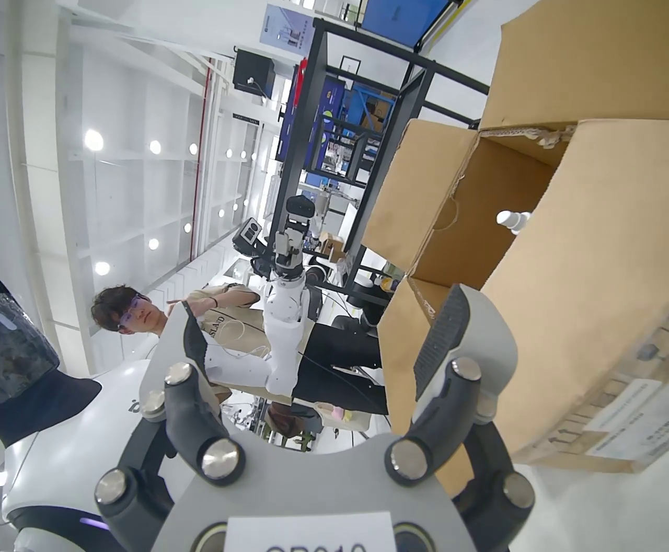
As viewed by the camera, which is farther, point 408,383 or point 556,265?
point 408,383

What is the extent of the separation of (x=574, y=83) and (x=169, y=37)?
167.66 inches

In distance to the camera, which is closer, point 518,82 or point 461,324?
point 461,324

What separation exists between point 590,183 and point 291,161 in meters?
0.785

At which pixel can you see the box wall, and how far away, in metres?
(569, 314), 0.158 metres

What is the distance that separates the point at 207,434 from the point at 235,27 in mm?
4057

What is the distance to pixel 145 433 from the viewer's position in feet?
0.240

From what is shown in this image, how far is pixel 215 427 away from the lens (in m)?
0.068

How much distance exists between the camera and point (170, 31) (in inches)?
107.76

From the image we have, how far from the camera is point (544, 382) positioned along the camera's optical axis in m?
0.163

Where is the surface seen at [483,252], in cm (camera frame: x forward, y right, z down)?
(40.1, 25.6, -3.2)

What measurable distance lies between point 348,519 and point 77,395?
0.526 metres

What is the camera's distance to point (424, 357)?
0.094 metres

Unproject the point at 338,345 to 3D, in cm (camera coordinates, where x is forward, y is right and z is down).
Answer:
(101.4, 4.7, 29.2)

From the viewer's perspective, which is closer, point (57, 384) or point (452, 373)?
point (452, 373)

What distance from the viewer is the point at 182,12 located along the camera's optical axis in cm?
265.2

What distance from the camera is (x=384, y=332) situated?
431 mm

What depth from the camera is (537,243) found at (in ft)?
0.643
